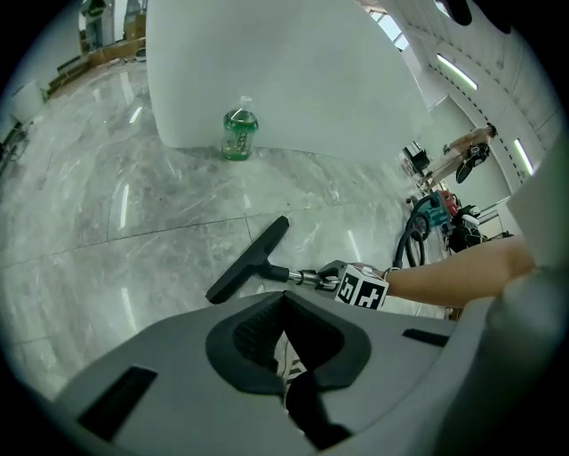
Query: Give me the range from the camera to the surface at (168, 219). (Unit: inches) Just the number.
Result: 11.4
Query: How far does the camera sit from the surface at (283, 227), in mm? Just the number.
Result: 358
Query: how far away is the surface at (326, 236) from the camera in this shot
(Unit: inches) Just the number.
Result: 18.9
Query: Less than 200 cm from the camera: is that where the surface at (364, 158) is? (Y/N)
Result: Y
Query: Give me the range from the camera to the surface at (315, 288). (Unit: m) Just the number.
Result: 0.377
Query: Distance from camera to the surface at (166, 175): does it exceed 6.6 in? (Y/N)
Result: Y
